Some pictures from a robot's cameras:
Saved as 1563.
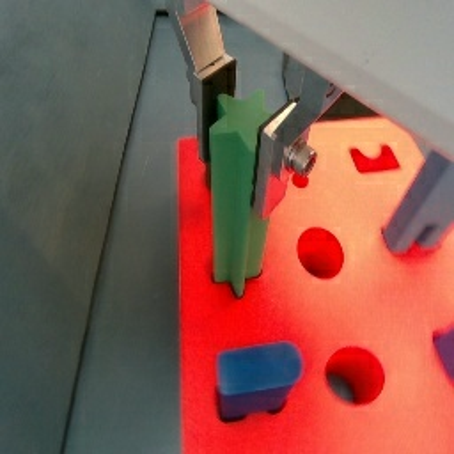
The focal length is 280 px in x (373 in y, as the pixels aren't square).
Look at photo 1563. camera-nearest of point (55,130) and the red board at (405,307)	The red board at (405,307).
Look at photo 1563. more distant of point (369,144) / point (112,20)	Point (112,20).
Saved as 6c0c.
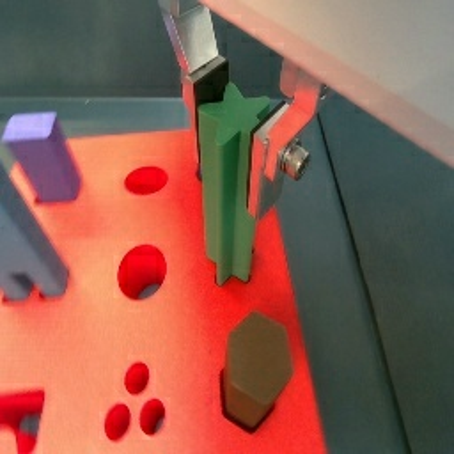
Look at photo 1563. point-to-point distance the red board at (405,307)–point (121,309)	21.9 centimeters.
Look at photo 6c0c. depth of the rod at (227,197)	15.1 centimeters.
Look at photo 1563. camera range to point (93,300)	24.5 centimeters.
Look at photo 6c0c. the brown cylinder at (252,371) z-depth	12.6 centimeters.
